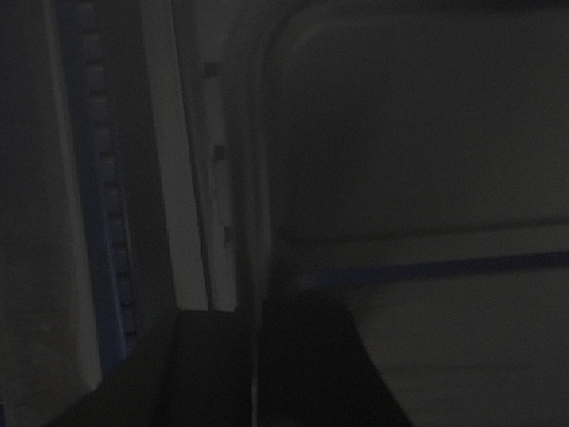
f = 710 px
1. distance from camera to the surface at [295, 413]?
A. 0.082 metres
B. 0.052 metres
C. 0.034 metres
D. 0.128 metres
A
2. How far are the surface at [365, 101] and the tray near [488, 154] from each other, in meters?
0.021 metres.
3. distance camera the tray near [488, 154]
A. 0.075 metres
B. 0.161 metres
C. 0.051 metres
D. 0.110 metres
D
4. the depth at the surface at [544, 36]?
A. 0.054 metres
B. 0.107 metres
B
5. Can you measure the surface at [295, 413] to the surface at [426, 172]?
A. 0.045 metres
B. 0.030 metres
A
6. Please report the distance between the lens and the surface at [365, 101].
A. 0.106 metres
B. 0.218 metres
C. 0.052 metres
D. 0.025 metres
A
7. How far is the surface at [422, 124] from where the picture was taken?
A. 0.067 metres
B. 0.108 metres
B
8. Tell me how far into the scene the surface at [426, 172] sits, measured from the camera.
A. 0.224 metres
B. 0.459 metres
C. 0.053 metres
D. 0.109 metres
D
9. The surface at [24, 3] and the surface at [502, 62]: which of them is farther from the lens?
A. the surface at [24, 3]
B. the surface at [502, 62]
A
